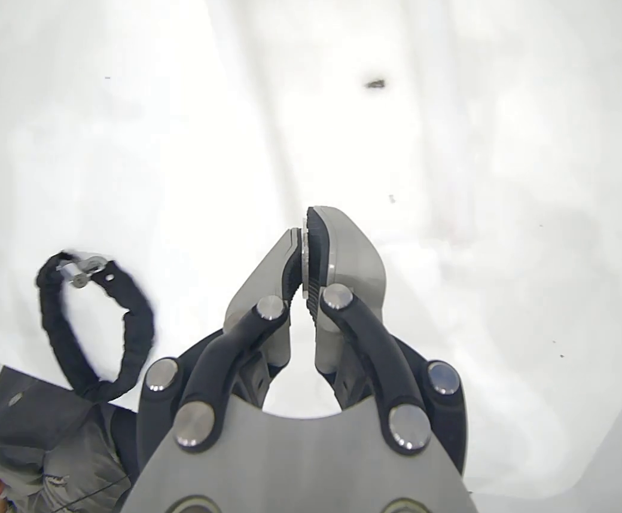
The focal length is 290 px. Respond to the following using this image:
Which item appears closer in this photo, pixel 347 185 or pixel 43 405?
pixel 347 185

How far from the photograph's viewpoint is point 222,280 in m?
0.327

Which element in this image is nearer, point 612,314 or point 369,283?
point 369,283

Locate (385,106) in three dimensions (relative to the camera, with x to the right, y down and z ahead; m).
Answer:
(0.058, -0.120, 0.217)

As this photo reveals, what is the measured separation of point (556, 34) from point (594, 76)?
0.044m

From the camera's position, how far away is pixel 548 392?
296 mm

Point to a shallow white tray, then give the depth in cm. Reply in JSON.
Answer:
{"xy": [329, 73], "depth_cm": 21.6}

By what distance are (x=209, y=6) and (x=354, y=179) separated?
0.201 m

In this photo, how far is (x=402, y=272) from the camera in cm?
28.2

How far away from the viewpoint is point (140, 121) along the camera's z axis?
277 mm

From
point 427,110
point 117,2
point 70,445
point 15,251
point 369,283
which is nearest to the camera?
point 369,283

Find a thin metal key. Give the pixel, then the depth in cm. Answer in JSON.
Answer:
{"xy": [303, 243], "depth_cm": 11.8}

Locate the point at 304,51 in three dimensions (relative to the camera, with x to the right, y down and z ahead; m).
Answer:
(-0.007, -0.166, 0.214)

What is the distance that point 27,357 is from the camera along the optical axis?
1.525 ft

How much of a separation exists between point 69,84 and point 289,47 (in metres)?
0.251

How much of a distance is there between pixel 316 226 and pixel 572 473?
0.465m

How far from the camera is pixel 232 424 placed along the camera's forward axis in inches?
2.50

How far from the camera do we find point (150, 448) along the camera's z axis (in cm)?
6.4

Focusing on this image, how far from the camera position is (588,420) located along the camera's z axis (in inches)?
11.76

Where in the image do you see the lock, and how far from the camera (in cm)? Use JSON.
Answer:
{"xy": [96, 324], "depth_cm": 39.9}
